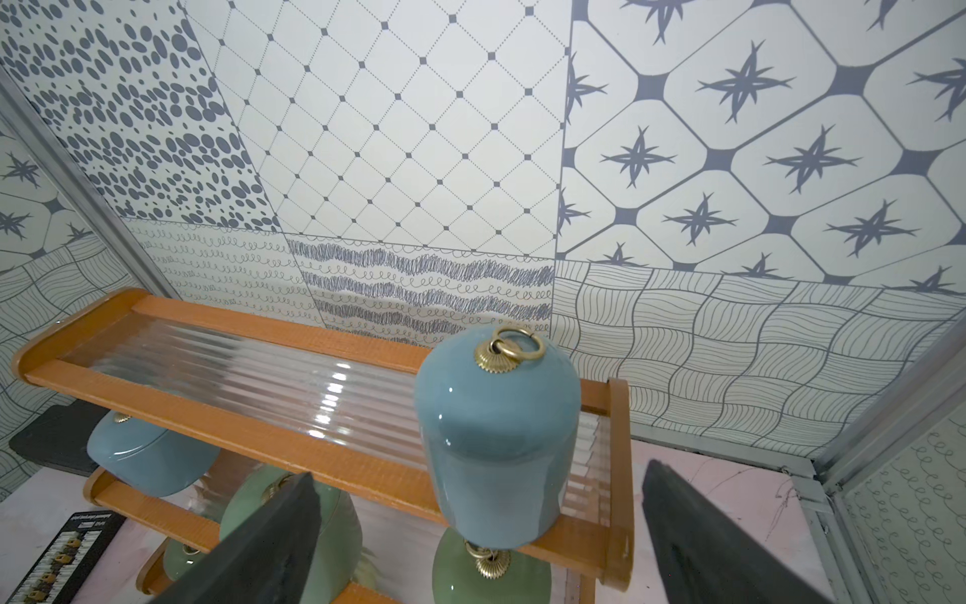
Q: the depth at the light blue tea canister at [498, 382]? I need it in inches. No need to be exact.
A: 5 inches.
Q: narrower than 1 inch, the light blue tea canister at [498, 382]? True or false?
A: False.
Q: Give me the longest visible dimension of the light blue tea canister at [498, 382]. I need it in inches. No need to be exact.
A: 4 inches.
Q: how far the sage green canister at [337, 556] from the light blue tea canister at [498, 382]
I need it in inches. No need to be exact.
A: 9 inches.
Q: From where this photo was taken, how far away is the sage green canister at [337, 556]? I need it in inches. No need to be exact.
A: 10 inches.
